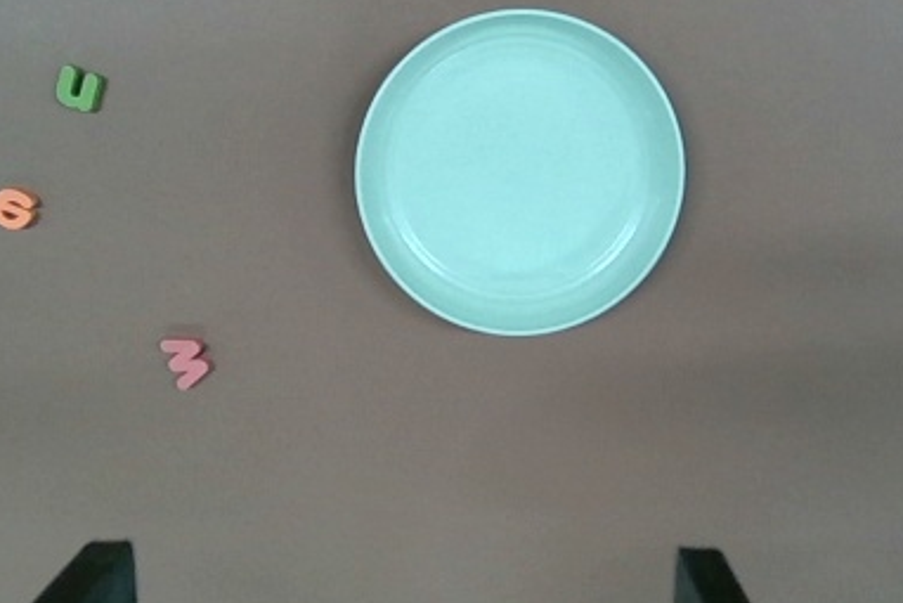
Input: left/right + up/down from the gripper's centerline to the plate near (523, 143)
Give it in cm. Digits only. Use signs: + is left and down.
Output: (-4.5, -6.9)
Input: What advance is still needed to bring the fingertips level with the plate near (523, 143) in cm? Digits only.
Output: 41.4
